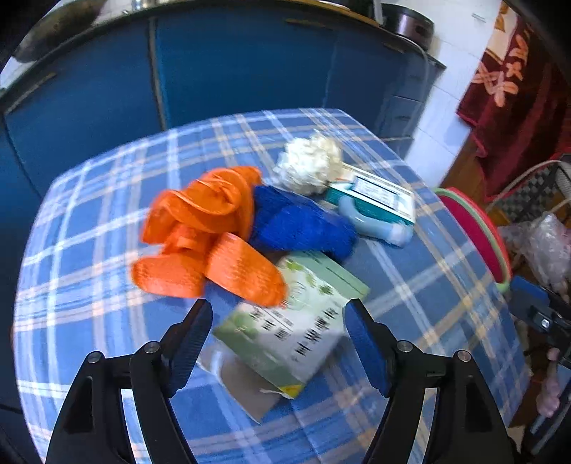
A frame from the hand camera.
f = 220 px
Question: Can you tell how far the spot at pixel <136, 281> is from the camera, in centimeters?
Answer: About 11.1 centimeters.

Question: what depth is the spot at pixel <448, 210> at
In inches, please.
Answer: It's about 8.9 inches away.

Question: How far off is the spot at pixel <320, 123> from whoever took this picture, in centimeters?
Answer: Depth: 30.7 centimeters.

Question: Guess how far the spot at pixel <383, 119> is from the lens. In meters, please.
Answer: About 0.768 meters.

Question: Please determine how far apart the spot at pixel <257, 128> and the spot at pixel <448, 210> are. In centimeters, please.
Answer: It's about 28.5 centimeters.

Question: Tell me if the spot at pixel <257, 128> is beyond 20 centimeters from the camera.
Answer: yes

